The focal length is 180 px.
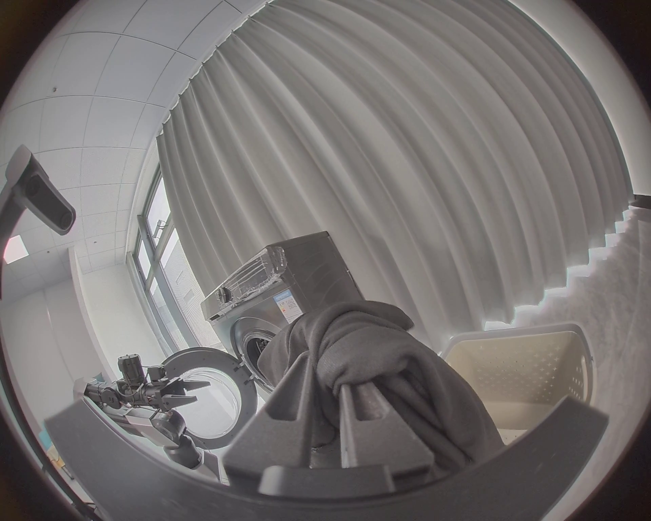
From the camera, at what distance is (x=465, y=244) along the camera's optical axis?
65.5 centimetres

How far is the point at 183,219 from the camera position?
1.21 metres

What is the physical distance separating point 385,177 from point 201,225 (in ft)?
4.27

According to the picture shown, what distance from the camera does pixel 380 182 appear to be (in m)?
0.74

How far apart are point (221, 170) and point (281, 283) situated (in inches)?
42.03

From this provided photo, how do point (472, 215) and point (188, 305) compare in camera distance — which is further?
point (188, 305)

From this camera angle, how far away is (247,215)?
996mm

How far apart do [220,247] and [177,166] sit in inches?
36.59

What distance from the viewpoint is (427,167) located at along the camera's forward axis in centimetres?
63.3

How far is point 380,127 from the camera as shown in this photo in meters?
0.61

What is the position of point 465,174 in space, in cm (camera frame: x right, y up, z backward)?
(55.2, 34.6, -54.5)

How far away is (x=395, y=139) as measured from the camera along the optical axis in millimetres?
603

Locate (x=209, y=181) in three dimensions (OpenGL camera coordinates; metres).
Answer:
(-0.820, 0.560, -1.034)

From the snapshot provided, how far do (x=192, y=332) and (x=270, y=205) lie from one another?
2570 millimetres

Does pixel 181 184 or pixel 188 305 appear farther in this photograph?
pixel 188 305

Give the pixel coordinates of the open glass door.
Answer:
(211, 400)

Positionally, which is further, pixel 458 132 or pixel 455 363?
pixel 458 132

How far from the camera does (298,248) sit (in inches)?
22.12
